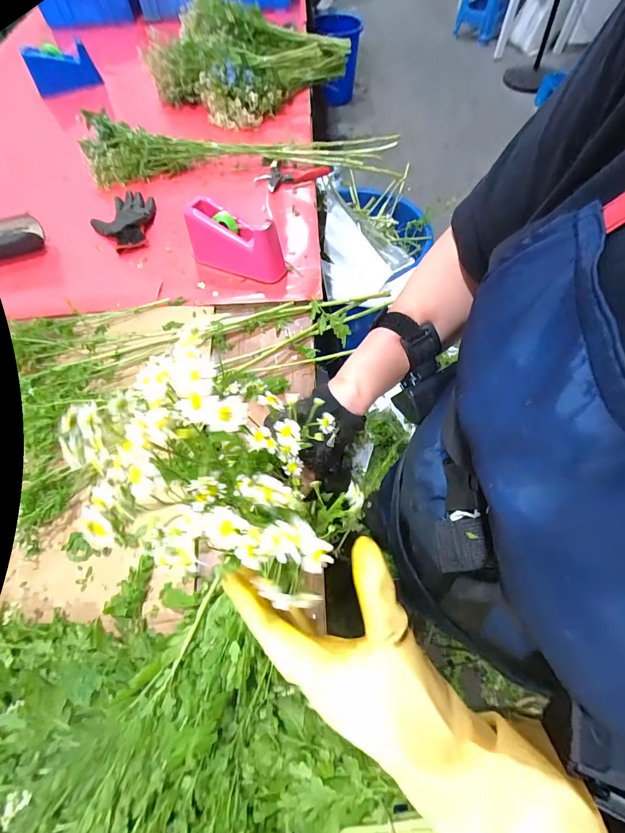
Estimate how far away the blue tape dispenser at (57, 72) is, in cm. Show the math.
Opposite edges: (30, 74), (91, 59)
Physical size ≈ 20.6 cm
Size in the image = √((91 - 30)² + (74 - 59)²) = 63 px
Focal length ≈ 360 px
Distance from the camera = focal length · physical size / size in the image = 360 · 20.6 / 63 = 117.7 cm
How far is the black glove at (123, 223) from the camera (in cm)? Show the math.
Opposite edges: (106, 238), (152, 197)
Physical size ≈ 14.2 cm
Size in the image = √((152 - 106)² + (238 - 197)²) = 62 px
Distance from the camera = focal length · physical size / size in the image = 360 · 14.2 / 62 = 82.5 cm
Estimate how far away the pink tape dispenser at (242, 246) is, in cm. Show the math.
Opposite edges: (186, 225), (283, 258)
Physical size ≈ 20.3 cm
Size in the image = √((283 - 186)² + (258 - 225)²) = 102 px
Distance from the camera = focal length · physical size / size in the image = 360 · 20.3 / 102 = 71.6 cm
